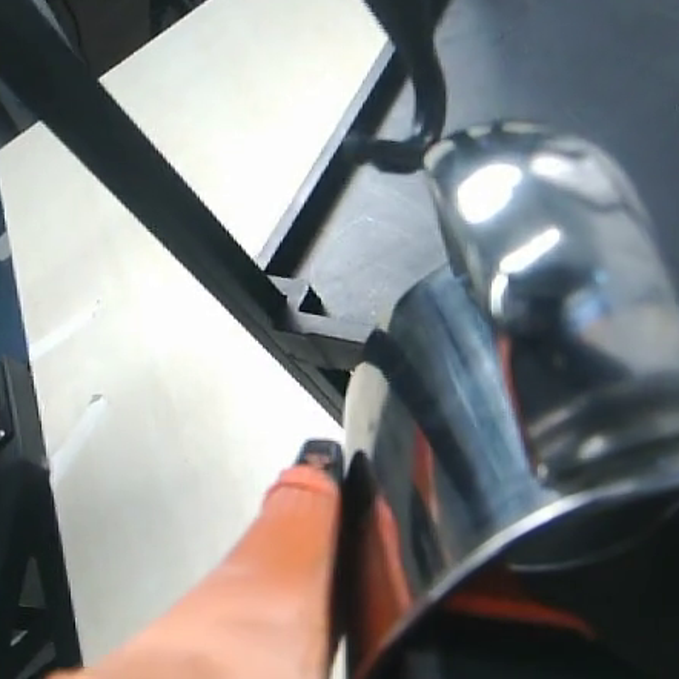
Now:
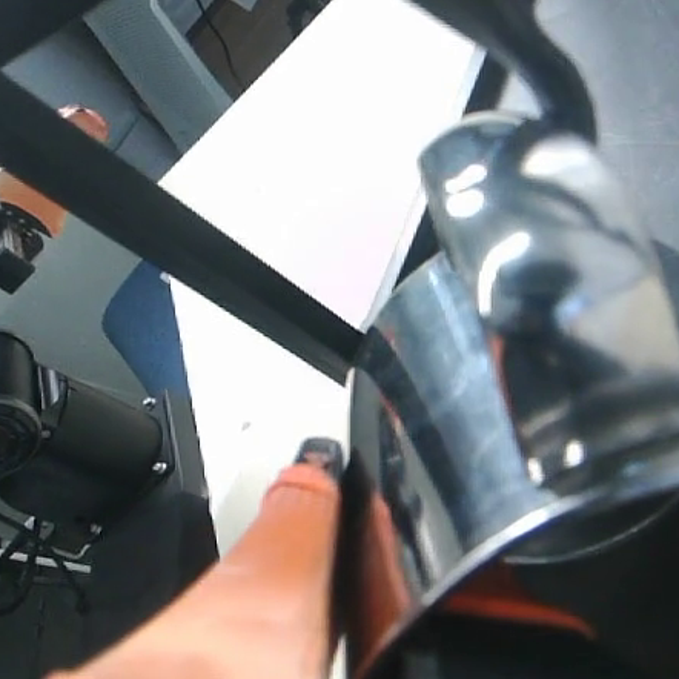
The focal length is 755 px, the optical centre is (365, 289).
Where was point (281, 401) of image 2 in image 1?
[140, 375]
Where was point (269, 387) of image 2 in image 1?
[127, 362]
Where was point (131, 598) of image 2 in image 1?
out of view
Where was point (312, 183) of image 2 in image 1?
[185, 170]
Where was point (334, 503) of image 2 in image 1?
on the gripper
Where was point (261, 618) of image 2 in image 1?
on the gripper
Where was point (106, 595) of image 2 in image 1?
out of view
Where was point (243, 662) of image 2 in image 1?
on the gripper
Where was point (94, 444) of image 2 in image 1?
out of view
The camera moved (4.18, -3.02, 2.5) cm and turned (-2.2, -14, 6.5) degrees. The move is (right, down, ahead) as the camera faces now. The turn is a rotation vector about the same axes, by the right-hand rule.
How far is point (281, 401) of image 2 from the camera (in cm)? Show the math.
Match in image 1: (140, 375)
Lens distortion: small
With the camera's turn undone = (140, 375) rotated by (2.2, 14, -6.5) degrees = (340, 356)
Parallax in x = 340 − 281 = 59 px
Pixels from centre = 340 − 365 = -25 px
Depth = (focal length × move right − pixels from centre × move ahead) / parallax = (755 × 4.18 − (-25) × 2.5) / 59 = (3155.9 − (-62.5)) / 59 = 3218.4 / 59 = 54.5 cm
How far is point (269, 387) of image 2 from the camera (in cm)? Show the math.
Match in image 1: (127, 362)
Lens distortion: small
With the camera's turn undone = (127, 362) rotated by (2.2, 14, -6.5) degrees = (327, 345)
Parallax in x = 327 − 269 = 58 px
Pixels from centre = 327 − 365 = -38 px
Depth = (focal length × move right − pixels from centre × move ahead) / parallax = (755 × 4.18 − (-38) × 2.5) / 58 = (3155.9 − (-95)) / 58 = 3250.9 / 58 = 56.1 cm
